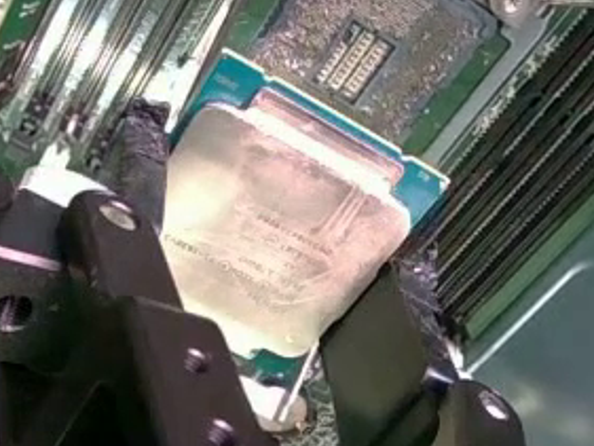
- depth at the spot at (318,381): 28.9 centimetres
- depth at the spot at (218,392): 8.2 centimetres
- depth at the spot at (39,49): 21.9 centimetres
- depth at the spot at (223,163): 13.7 centimetres
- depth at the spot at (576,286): 25.9 centimetres
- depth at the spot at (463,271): 26.6 centimetres
